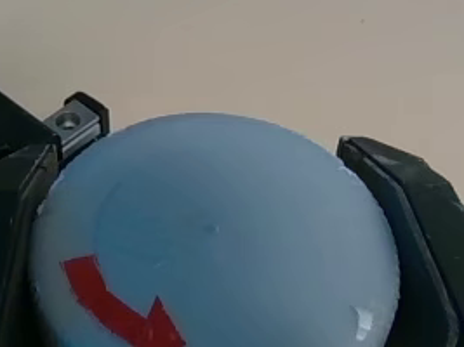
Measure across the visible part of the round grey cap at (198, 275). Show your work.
Physical size ≈ 4.9 cm
Opposite edges: (31, 249), (397, 307)
Apparent size = √((397 − 31)² + (307 − 249)²) = 371 px
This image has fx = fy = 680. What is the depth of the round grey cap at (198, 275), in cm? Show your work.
Distance = focal length × physical size ÷ apparent size = 680 × 4.9 ÷ 371 = 9.0 cm
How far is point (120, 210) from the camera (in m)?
0.097
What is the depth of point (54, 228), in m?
0.096
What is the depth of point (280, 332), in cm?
8.4
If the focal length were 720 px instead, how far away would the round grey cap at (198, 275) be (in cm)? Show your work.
Distance = focal length × physical size ÷ apparent size = 720 × 4.9 ÷ 371 = 9.5 cm
